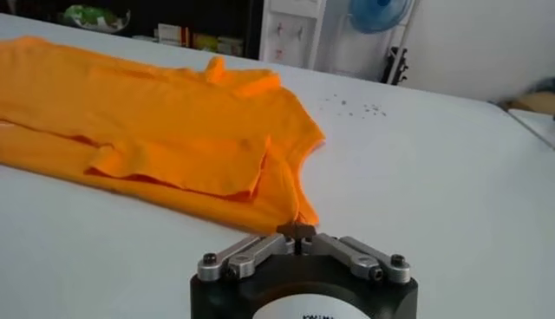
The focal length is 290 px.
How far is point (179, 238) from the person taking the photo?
223 mm

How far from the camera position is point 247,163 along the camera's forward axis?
1.014 ft

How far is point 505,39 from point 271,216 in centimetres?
207.0

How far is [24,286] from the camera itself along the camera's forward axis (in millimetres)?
178

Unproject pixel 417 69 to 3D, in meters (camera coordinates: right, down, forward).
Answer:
(0.867, -0.588, 1.809)

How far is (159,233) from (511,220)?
34.5 centimetres

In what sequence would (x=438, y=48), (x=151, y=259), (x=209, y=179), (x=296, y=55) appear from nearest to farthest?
(x=151, y=259)
(x=209, y=179)
(x=296, y=55)
(x=438, y=48)

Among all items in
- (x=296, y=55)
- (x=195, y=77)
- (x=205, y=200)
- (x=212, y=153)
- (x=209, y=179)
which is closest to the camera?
(x=205, y=200)

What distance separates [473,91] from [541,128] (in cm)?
157.3

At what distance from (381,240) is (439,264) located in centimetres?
4.8

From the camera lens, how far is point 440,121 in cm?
49.0

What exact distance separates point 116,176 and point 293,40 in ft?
4.506

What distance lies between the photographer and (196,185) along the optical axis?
27.1 centimetres

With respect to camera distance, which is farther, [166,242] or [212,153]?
[212,153]

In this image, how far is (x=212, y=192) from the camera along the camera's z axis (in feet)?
0.877

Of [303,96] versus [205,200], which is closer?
[205,200]

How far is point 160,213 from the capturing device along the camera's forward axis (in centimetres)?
24.0

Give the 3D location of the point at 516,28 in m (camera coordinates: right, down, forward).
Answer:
(1.341, -0.765, 1.622)

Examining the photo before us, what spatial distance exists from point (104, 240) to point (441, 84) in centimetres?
208.2

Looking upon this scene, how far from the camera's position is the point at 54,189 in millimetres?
246

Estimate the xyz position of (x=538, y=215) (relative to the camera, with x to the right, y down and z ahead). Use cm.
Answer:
(28.3, 5.8, 31.4)

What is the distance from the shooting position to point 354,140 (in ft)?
1.286

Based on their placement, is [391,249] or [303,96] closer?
[391,249]
